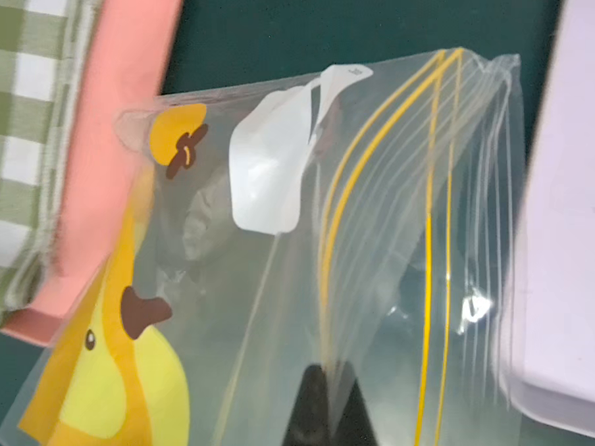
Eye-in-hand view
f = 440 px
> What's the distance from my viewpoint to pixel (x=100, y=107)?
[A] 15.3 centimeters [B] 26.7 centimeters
B
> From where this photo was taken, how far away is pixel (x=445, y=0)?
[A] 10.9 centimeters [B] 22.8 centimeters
B
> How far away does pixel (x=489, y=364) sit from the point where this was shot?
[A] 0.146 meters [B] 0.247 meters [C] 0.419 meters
B
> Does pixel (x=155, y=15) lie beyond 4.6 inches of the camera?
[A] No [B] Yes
B
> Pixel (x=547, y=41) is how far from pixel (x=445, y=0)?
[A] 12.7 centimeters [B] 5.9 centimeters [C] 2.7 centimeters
B
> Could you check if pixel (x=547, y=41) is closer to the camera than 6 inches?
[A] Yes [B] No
B
